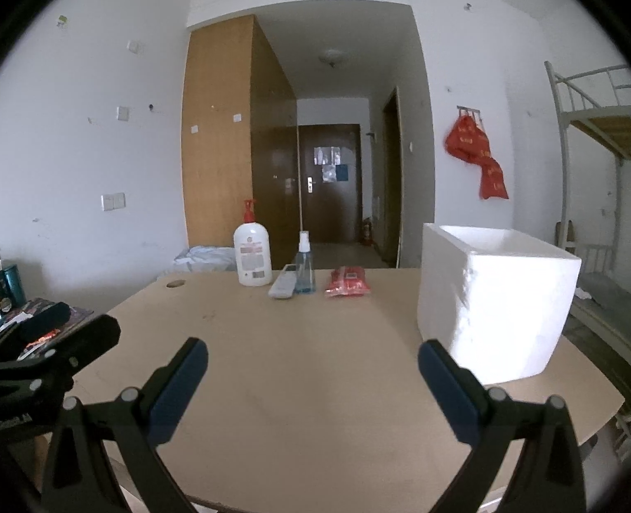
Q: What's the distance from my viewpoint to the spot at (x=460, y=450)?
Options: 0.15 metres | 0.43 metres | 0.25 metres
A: 0.15 metres
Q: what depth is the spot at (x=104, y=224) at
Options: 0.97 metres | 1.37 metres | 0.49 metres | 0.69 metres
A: 0.97 metres
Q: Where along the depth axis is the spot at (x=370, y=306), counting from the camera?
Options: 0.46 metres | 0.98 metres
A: 0.46 metres
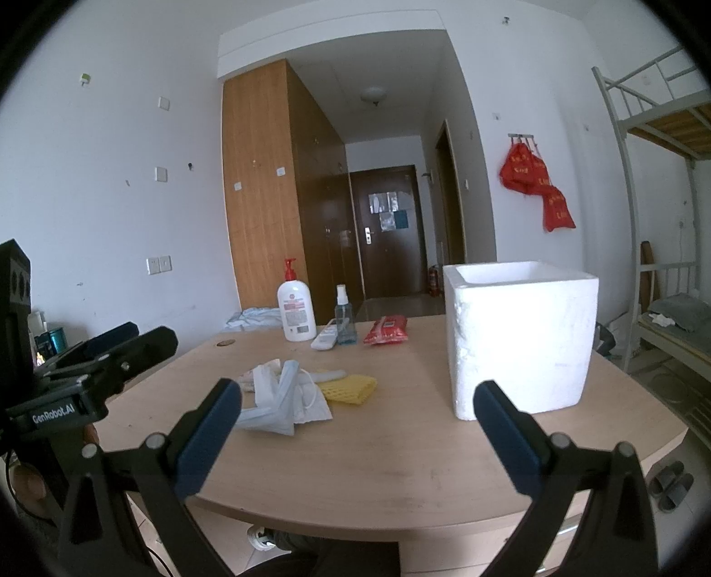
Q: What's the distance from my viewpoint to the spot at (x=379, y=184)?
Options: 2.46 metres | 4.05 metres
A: 4.05 metres
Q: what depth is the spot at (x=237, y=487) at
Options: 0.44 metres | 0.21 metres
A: 0.21 metres
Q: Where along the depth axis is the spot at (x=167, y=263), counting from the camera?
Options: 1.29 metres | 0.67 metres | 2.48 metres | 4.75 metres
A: 1.29 metres
